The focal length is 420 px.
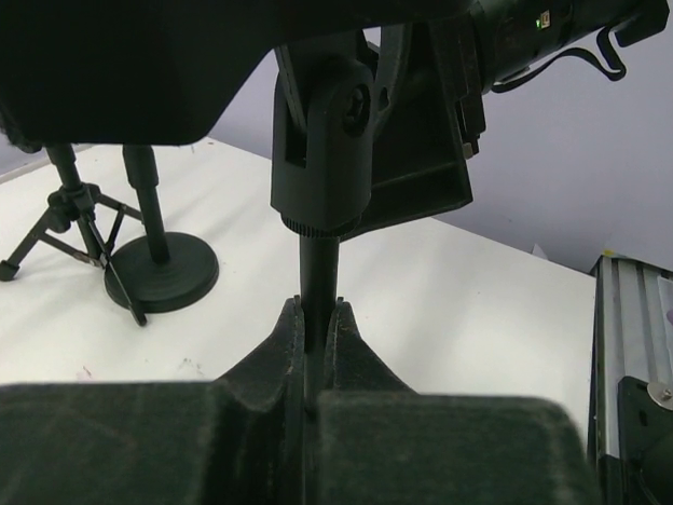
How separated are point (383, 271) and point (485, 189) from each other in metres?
0.20

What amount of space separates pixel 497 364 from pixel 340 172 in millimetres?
352

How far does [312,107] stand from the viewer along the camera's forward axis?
0.304 feet

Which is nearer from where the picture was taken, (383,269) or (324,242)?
(324,242)

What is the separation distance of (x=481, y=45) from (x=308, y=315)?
0.15 metres

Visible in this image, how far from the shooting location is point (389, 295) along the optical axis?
0.45 m

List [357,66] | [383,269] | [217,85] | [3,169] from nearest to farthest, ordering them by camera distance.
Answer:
[217,85], [357,66], [383,269], [3,169]

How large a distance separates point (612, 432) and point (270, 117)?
0.58 metres

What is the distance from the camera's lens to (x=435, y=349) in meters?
0.40

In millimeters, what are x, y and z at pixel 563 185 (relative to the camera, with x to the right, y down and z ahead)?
(282, -84, 520)

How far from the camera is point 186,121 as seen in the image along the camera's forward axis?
0.200 ft

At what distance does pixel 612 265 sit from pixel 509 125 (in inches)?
8.78

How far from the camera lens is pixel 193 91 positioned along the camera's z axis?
0.199 ft

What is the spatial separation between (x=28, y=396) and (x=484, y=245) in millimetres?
546

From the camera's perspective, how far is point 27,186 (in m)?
0.54

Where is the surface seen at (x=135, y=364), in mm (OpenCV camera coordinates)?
(-170, 94, 355)

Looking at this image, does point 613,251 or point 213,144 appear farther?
point 213,144

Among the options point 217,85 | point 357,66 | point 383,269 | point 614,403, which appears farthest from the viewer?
point 383,269

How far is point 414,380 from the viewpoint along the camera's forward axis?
0.37 metres

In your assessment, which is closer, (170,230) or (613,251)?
(170,230)

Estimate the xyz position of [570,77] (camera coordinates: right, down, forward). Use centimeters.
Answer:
(25.5, -19.2, 45.8)

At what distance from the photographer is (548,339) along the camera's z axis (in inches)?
16.67

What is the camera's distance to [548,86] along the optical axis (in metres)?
0.47
